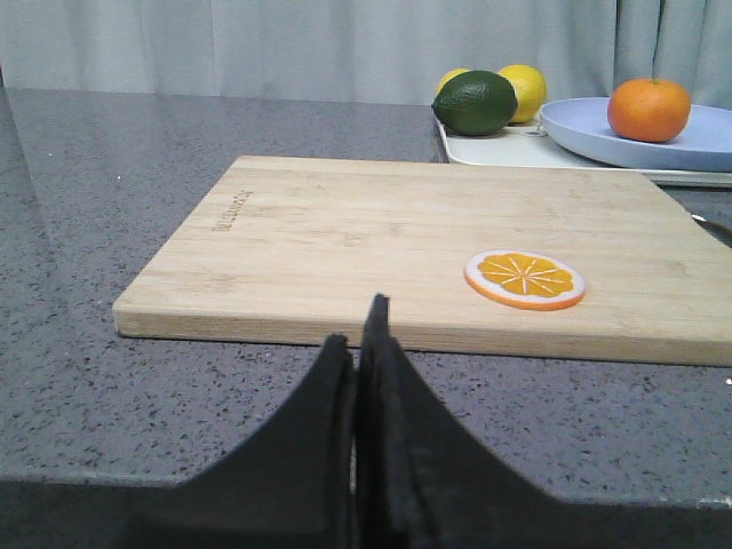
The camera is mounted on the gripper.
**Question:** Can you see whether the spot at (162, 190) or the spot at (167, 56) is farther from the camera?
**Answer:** The spot at (167, 56).

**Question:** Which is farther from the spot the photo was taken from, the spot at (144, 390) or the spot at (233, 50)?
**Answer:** The spot at (233, 50).

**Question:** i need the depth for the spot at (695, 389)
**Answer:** 23.8 cm.

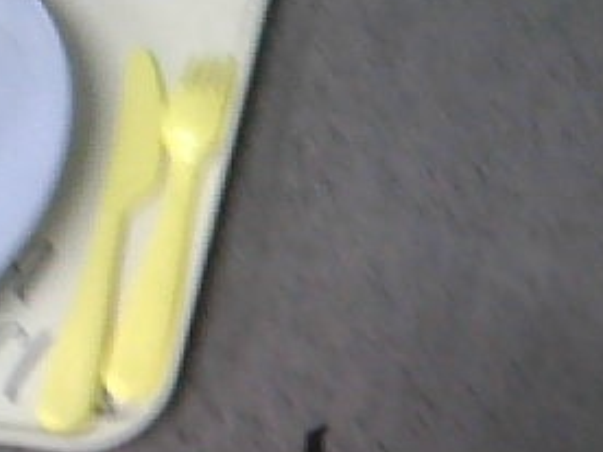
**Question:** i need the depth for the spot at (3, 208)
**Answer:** 42.8 cm.

